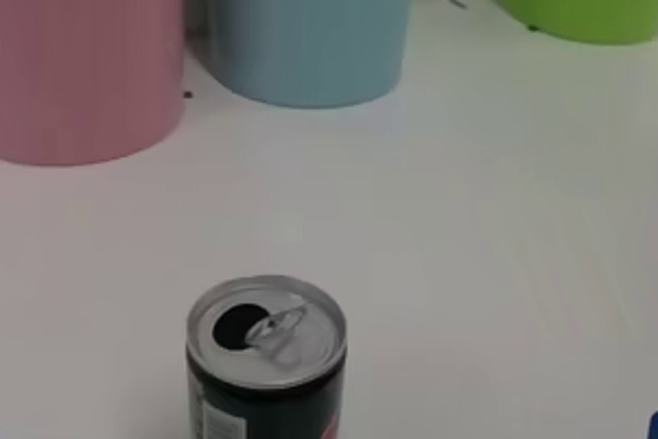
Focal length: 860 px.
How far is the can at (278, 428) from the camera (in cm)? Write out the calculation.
True size ≈ 4.8 cm
Opposite edges: (191, 428), (337, 428)
Apparent size = 337 − 191 = 146 px
Distance = focal length × true size ÷ apparent size = 860 × 4.8 ÷ 146 = 28.3 cm
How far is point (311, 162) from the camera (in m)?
0.558
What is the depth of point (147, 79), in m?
0.537
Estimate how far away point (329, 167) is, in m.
0.553
